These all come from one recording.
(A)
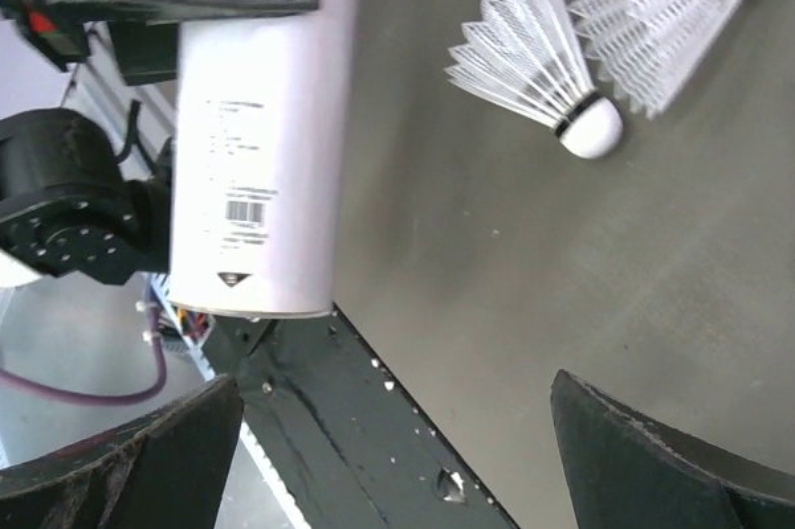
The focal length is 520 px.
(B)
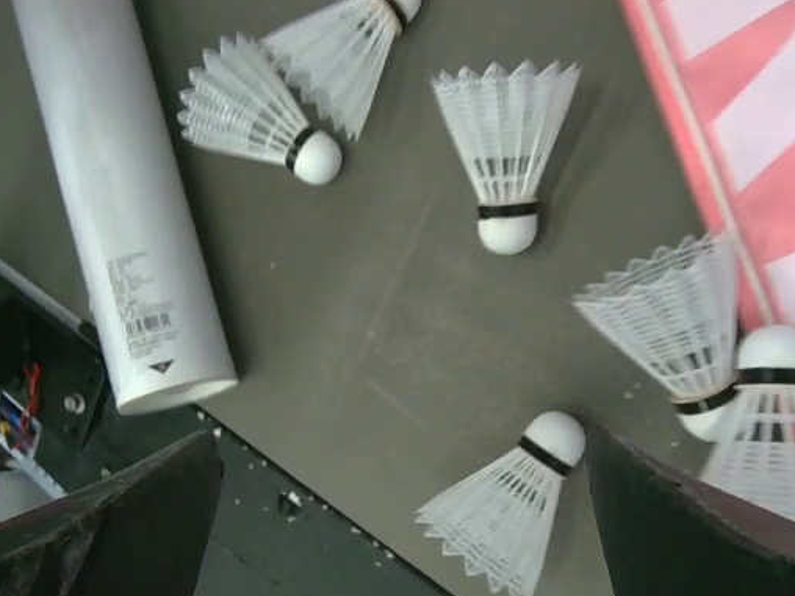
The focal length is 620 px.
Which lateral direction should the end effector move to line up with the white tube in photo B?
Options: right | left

left

